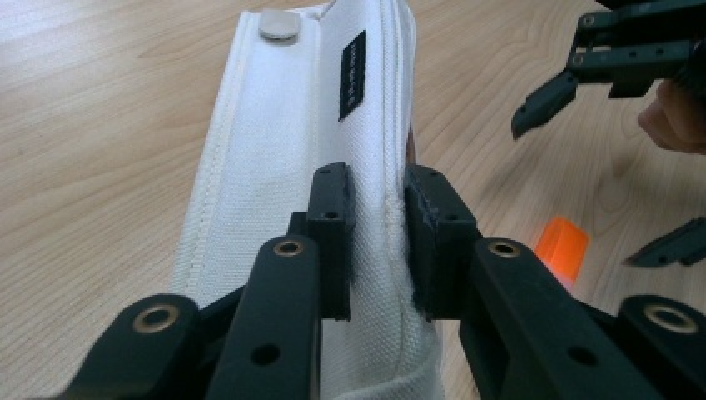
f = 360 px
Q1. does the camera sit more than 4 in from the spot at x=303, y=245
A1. No

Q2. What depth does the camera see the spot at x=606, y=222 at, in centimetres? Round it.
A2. 25 cm

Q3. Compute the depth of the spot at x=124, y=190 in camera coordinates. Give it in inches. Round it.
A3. 7 in

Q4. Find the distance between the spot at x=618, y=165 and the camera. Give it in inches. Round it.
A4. 11 in

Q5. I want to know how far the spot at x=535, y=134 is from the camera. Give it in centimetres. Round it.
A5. 28 cm

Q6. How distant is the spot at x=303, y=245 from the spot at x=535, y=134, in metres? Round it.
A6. 0.26 m

